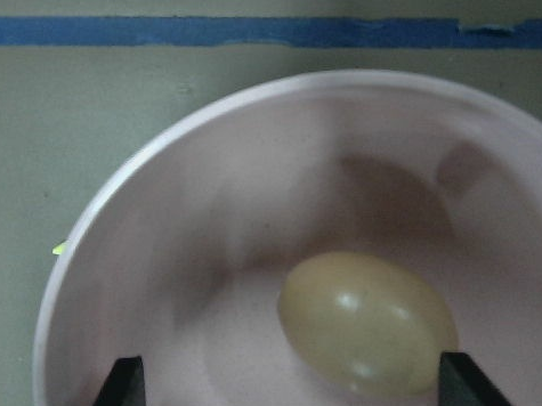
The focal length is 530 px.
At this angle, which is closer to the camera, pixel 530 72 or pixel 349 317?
pixel 349 317

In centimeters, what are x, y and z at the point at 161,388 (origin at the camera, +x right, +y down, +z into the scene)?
(-3.6, 6.0, 17.2)

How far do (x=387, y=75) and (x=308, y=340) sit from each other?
0.090 meters

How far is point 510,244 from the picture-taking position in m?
0.161

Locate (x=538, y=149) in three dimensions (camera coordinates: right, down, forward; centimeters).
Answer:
(7.4, -1.5, 15.0)

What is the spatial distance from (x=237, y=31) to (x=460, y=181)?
0.288 feet

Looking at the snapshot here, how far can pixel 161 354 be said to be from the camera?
0.174 metres

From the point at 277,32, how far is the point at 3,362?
0.519ft

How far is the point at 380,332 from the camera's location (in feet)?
0.517

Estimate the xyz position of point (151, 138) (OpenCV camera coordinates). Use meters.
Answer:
(-0.042, -0.023, 0.185)

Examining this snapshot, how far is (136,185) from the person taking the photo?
0.440ft

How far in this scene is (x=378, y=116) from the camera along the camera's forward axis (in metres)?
0.161

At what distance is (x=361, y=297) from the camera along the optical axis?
0.523 feet

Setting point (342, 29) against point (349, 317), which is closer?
point (349, 317)

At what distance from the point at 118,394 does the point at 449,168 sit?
0.375 ft

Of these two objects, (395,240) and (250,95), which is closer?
(250,95)

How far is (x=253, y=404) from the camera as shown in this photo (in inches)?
7.47

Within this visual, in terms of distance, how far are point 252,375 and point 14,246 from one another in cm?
9.8

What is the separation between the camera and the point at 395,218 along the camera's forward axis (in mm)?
183

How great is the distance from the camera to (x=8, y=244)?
19.0 centimetres

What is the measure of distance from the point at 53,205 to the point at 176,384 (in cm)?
7.7
